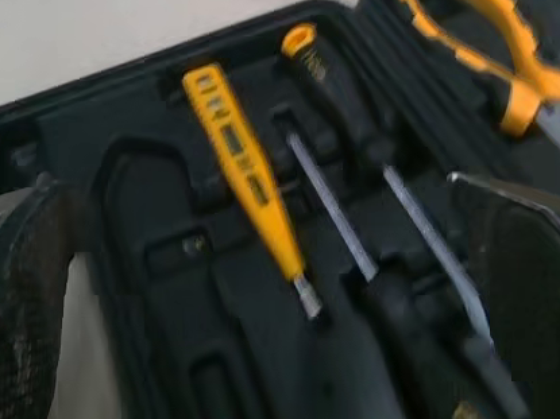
the screwdriver at (244, 163) measured width: 1.6 centimetres
